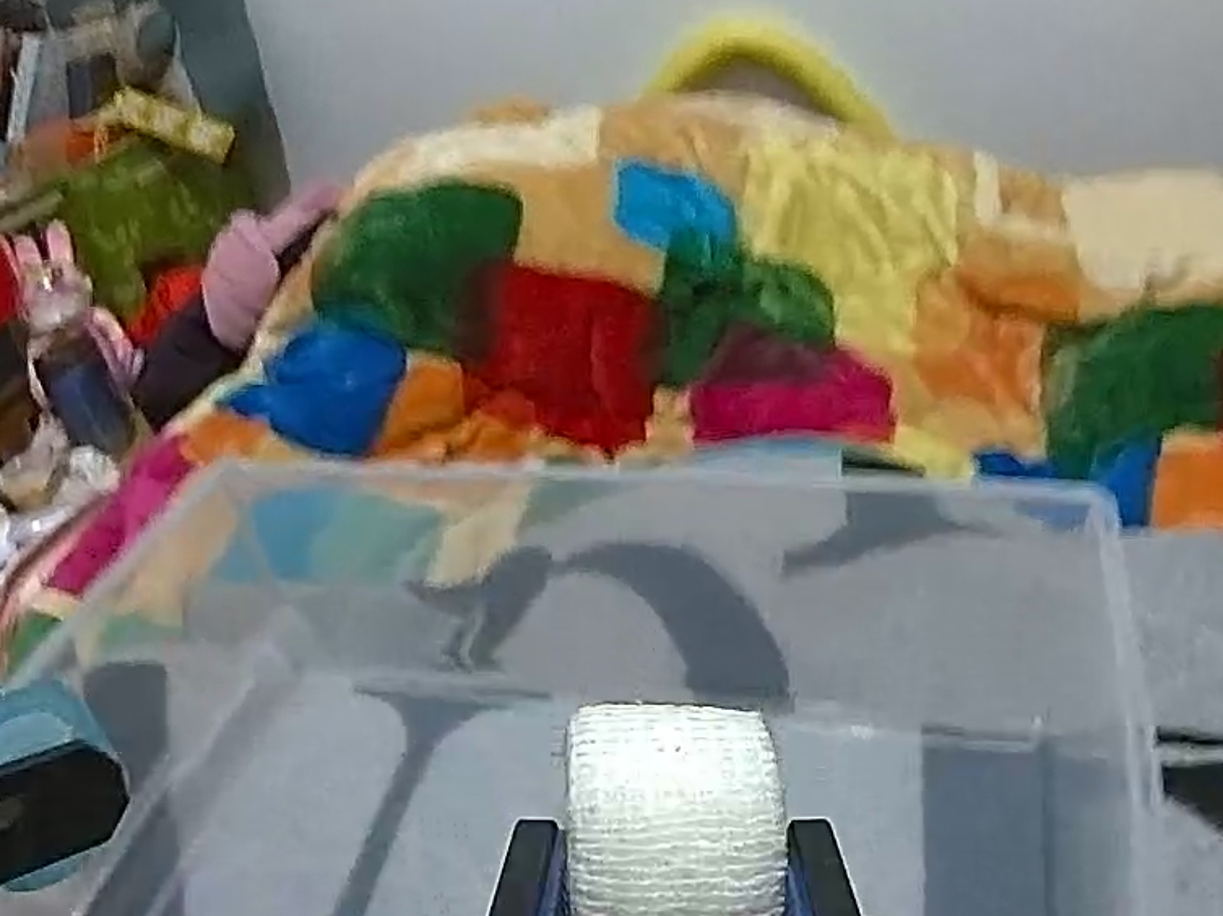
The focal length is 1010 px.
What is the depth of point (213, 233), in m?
1.55
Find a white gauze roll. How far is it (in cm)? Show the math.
Location: (676, 817)
Edges: (567, 851), (783, 851)
Size in pixels = 783 - 567 = 216 px
Physical size ~ 2.5 cm
Depth = focal length * physical size / size in pixels = 1010 * 2.5 / 216 = 11.7 cm
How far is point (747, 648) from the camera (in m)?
0.27
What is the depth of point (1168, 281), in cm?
60.7
